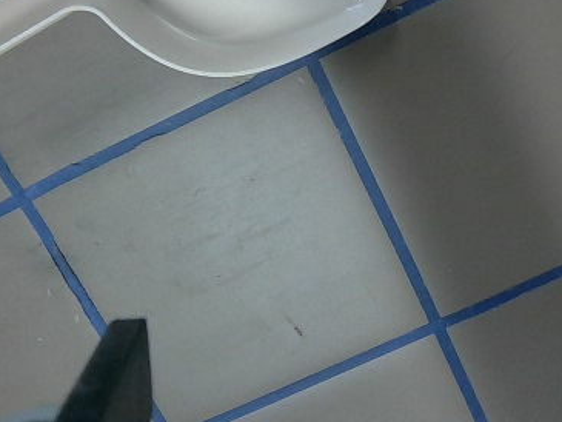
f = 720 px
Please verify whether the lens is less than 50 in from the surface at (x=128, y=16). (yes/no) yes
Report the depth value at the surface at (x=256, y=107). roughly 20.4 in
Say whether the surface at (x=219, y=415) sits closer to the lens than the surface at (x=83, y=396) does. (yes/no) no
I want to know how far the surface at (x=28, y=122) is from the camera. roughly 20.6 in
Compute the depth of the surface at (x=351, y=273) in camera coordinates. roughly 22.1 in
